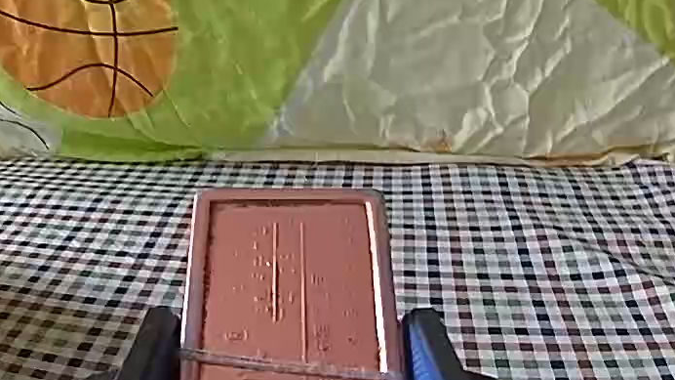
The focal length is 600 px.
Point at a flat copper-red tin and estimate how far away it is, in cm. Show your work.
Position in the image: (288, 357)
Endpoints: (181, 367), (400, 367)
Size in the image = 400 - 181 = 219 px
Actual size ≈ 4.1 cm
Distance = focal length × actual size / size in the image = 600 × 4.1 / 219 = 11.2 cm
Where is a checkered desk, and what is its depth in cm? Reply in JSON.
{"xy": [671, 327], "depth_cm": 25.5}
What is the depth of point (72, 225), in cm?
37.6
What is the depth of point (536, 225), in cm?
35.2
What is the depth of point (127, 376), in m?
0.094
